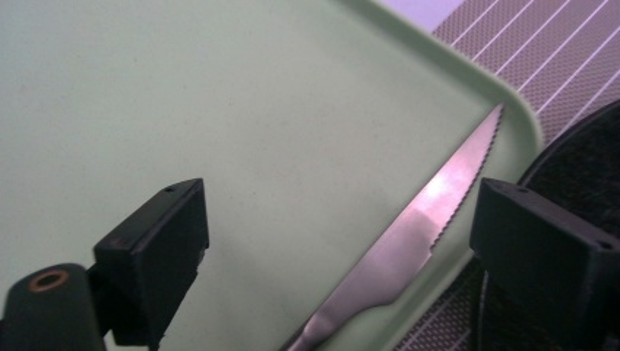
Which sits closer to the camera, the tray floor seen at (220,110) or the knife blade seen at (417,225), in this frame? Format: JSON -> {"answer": "knife blade"}
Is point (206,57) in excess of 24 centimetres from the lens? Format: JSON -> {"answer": false}
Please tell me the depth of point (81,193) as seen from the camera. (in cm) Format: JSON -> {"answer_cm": 16.6}
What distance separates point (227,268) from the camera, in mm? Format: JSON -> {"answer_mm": 145}
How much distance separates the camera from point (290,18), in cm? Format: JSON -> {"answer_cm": 17.4}
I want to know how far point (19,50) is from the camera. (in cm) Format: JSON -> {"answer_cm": 19.9}
